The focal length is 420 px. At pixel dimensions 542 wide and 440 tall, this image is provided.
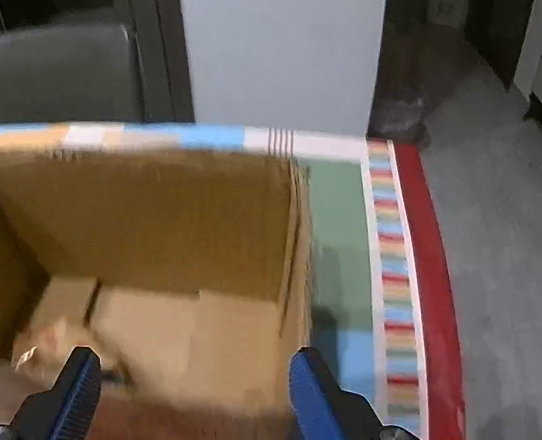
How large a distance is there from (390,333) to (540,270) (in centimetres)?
134.5

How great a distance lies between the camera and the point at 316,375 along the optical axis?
10.3 centimetres

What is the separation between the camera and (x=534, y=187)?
1.63 meters

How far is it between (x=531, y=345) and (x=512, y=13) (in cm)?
207.6

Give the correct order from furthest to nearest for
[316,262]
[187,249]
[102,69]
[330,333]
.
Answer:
[102,69] → [316,262] → [330,333] → [187,249]

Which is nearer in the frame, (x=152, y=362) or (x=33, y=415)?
(x=33, y=415)

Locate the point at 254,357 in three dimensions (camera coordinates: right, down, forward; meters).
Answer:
(-0.010, 0.102, 0.302)

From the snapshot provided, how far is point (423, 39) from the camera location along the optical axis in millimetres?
2666

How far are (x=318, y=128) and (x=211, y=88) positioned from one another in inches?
15.23

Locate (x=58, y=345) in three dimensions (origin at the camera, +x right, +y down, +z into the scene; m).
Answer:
(-0.146, 0.088, 0.256)

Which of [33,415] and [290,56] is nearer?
[33,415]

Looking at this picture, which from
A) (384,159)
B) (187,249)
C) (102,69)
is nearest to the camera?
(187,249)

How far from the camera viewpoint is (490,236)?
1.42m

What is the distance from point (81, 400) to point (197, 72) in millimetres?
1326

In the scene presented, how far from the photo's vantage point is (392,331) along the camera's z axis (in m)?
0.33

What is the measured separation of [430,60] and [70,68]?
244.0 centimetres

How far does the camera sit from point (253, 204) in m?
0.26

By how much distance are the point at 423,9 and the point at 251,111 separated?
2328mm

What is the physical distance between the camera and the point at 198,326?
1.034 feet

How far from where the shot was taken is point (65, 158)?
9.48 inches

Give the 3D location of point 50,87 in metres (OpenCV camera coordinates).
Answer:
(-0.331, -0.212, 0.559)

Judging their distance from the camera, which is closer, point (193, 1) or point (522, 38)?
point (193, 1)

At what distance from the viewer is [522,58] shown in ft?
6.71
